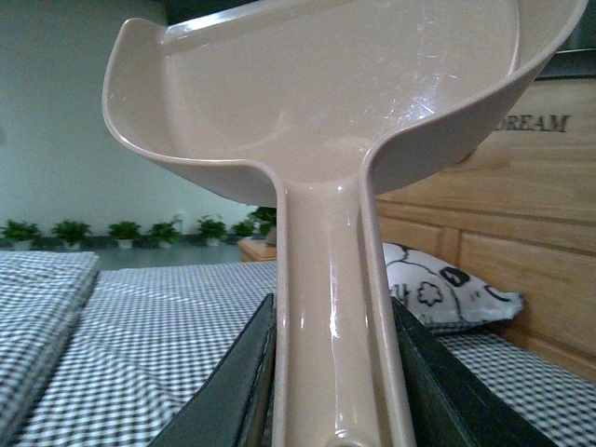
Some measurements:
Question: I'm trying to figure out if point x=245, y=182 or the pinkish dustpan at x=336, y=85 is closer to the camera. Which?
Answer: Point x=245, y=182.

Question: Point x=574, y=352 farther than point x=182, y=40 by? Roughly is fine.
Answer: Around 50 cm.

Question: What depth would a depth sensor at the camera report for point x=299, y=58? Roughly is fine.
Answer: Around 21 cm.

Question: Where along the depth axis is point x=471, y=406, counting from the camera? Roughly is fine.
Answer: Around 6 cm.

